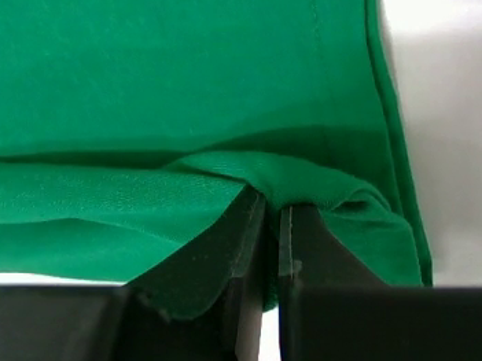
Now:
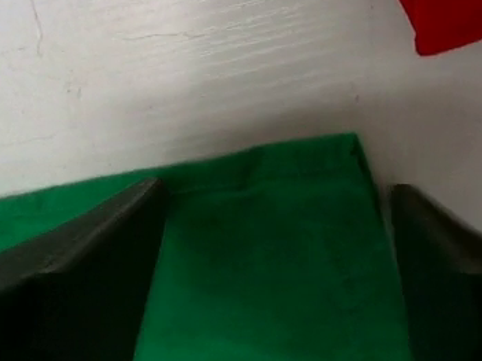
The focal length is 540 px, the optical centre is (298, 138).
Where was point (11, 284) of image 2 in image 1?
on the gripper
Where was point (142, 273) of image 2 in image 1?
on the gripper
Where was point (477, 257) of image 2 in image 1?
on the gripper
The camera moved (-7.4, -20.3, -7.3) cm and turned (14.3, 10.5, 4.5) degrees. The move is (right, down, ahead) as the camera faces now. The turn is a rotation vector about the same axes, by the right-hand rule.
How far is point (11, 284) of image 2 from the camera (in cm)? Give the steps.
Match in image 1: it moves with the camera, so can't triangulate
Depth ≈ 7.8 cm
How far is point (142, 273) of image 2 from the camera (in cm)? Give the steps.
Match in image 1: it moves with the camera, so can't triangulate
Depth ≈ 13.0 cm
